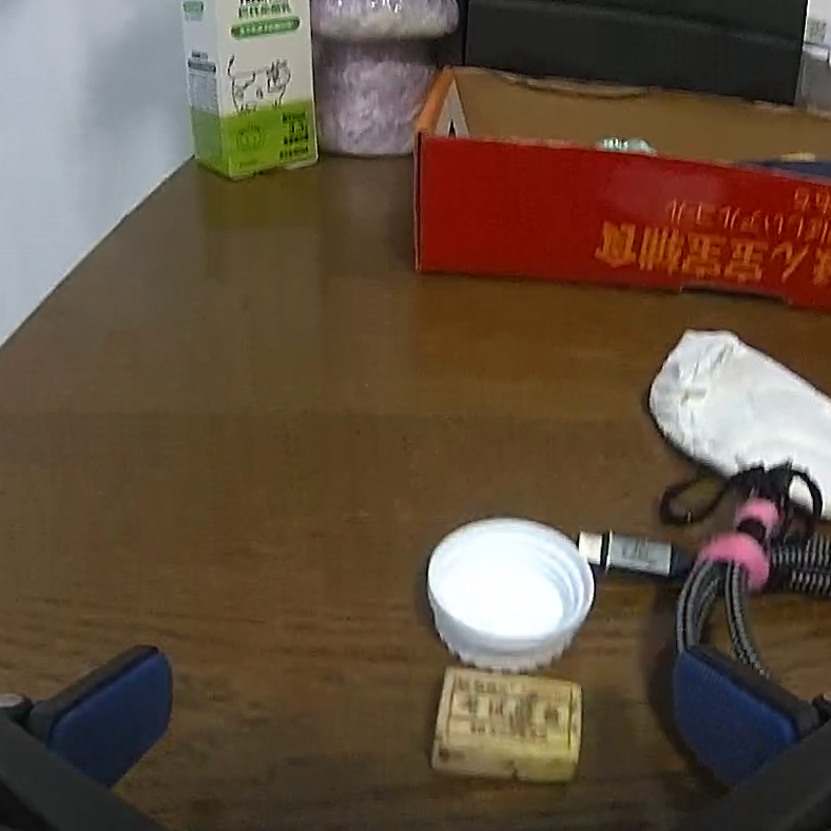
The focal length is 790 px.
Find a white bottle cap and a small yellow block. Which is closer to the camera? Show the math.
White bottle cap: at (511, 585), depth ~ 18.8 cm
Small yellow block: at (500, 723), depth ~ 15.9 cm
Compare the depths: 15.9 < 18.8
Answer: small yellow block
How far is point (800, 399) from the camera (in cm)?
27.3
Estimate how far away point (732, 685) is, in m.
0.112
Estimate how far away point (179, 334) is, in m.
0.328
